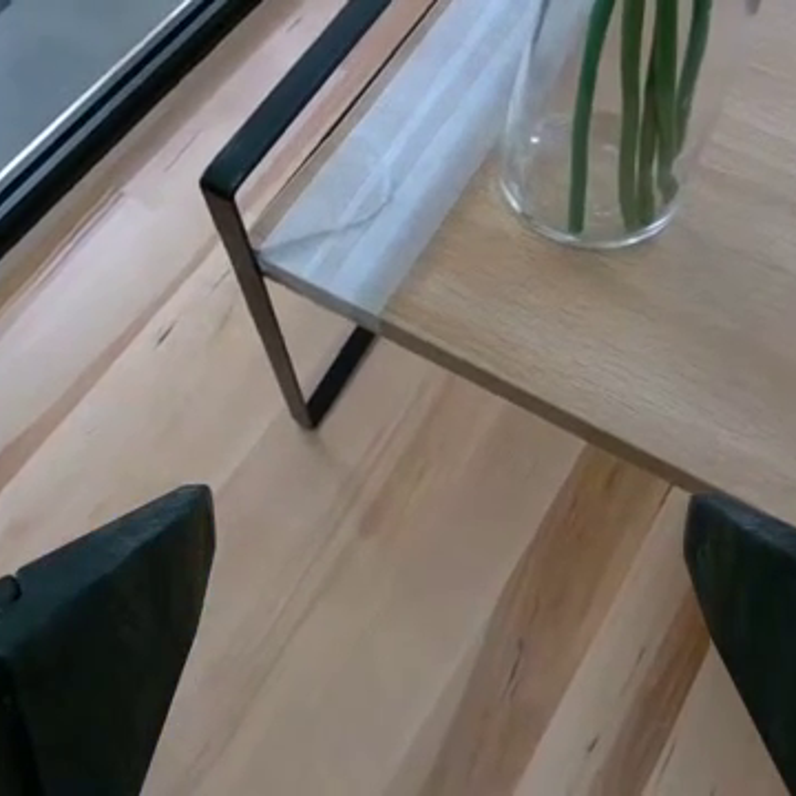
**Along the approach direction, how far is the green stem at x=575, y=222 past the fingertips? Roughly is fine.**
13 cm

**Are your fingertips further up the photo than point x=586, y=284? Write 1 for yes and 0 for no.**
0

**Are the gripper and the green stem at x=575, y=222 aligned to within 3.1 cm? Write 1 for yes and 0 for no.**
0

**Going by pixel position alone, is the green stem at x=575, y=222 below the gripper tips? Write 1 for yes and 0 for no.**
0

